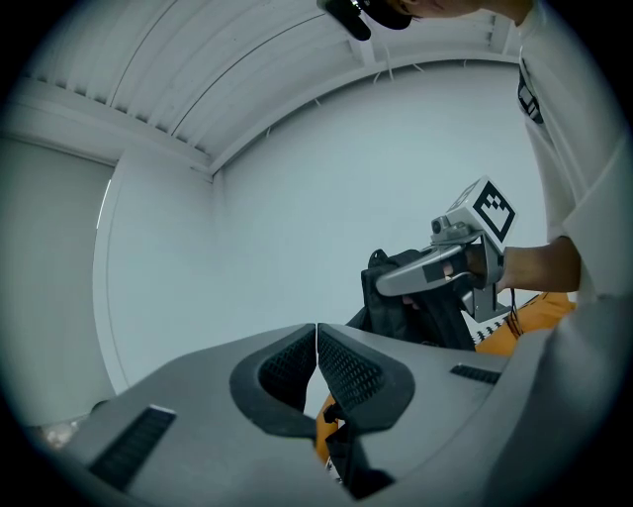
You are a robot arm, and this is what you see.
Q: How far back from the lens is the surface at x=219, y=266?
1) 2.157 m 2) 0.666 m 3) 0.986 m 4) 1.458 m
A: 4
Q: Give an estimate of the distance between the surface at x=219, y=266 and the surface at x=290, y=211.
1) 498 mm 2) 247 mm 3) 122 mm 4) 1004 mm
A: 4
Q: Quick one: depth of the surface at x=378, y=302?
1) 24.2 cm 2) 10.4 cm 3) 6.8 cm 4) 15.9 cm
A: 4
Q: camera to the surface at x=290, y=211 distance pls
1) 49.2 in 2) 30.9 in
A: 1
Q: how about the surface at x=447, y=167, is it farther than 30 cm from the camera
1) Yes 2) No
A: 1
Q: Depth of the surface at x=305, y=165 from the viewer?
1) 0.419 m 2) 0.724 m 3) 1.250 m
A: 3
